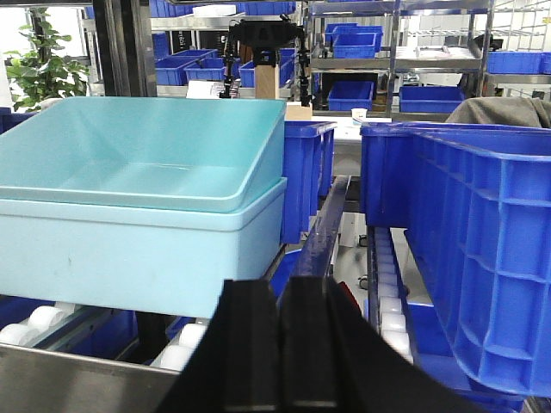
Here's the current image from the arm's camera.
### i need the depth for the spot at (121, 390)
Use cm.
28.2 cm

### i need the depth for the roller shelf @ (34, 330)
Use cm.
39.3 cm

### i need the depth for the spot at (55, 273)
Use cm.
40.2 cm

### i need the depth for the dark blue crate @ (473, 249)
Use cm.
31.9 cm

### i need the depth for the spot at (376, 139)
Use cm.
71.1 cm

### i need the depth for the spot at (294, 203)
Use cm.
60.7 cm

